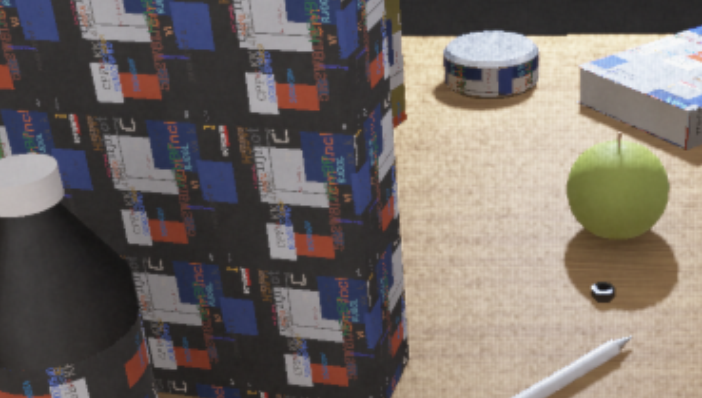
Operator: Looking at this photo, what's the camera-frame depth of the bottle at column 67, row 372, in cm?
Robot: Roughly 45.5 cm.
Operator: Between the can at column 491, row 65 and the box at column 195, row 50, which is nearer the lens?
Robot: The box.
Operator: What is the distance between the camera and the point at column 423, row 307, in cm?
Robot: Roughly 66.1 cm.
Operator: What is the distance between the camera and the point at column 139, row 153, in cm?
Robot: Roughly 53.7 cm.
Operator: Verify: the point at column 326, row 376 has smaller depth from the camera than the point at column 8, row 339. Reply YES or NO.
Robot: NO.
